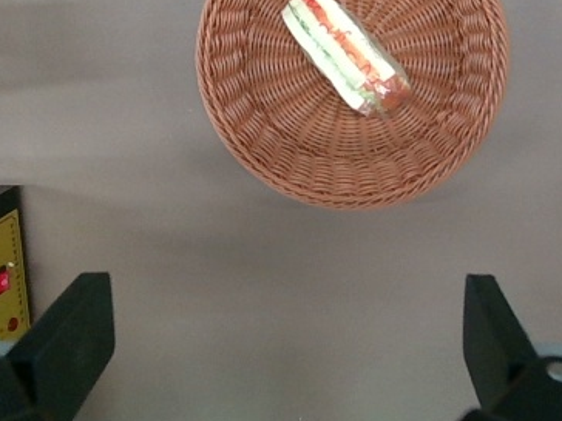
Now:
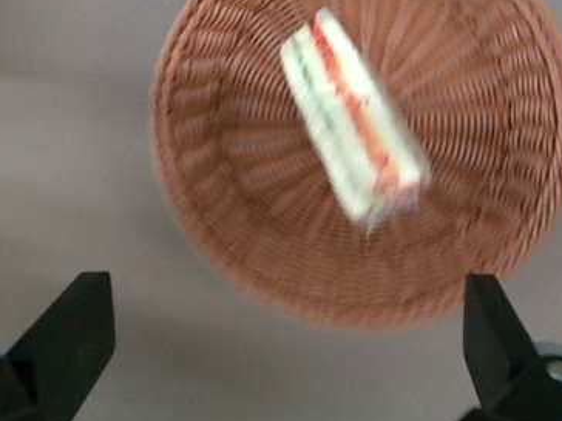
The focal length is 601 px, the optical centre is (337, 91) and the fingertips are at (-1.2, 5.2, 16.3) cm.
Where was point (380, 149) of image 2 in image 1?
[364, 60]
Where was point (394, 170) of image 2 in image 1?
[376, 72]
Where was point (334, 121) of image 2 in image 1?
[329, 50]
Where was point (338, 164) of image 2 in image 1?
[338, 76]
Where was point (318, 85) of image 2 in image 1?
[314, 31]
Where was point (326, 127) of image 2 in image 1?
[325, 56]
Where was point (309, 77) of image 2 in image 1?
[306, 28]
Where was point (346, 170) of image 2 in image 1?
[344, 79]
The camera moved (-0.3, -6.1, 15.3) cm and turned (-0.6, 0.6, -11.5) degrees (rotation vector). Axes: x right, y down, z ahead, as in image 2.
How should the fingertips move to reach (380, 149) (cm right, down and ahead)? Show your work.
Same point in image 1: (364, 60)
Lens distortion: small
With the camera's turn undone = (364, 60) rotated by (0.6, -0.6, 11.5) degrees = (364, 59)
Shift in y = 59 - 149 = -90 px
Pixels from centre = 59 - 91 = -32 px
Depth = (focal length · move down - pixels from centre · move ahead) / shift = (601 · (-6.1) - (-32) · 15.3) / (-90) = (-3666.1 - (-489.6)) / (-90) = -3176.5 / (-90) = 35.3 cm
Right of the camera = (x - centre x) · depth / focal length = (380 - 337) · 35.3 / 601 = 2.5 cm
Down from the camera = (y - centre y) · depth / focal length = (149 - 91) · 35.3 / 601 = 3.4 cm
From the fingertips = (right, down, depth) - fingertips = (2.5, 3.4, 35.3) - (-1.2, 5.2, 16.3) = (3.7, -1.8, 19.0) cm
Between the fingers? no
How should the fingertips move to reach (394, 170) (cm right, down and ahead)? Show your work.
Same point in image 1: (376, 72)
Lens distortion: small
With the camera's turn undone = (376, 72) rotated by (0.6, -0.6, 11.5) degrees = (373, 73)
Shift in y = 73 - 170 = -97 px
Pixels from centre = 73 - 91 = -18 px
Depth = (focal length · move down - pixels from centre · move ahead) / shift = (601 · (-6.1) - (-18) · 15.3) / (-97) = (-3666.1 - (-275.4)) / (-97) = -3390.7 / (-97) = 35.0 cm
Right of the camera = (x - centre x) · depth / focal length = (394 - 337) · 35.0 / 601 = 3.3 cm
Down from the camera = (y - centre y) · depth / focal length = (170 - 91) · 35.0 / 601 = 4.6 cm
From the fingertips = (right, down, depth) - fingertips = (3.3, 4.6, 35.0) - (-1.2, 5.2, 16.3) = (4.5, -0.6, 18.7) cm
Between the fingers? no
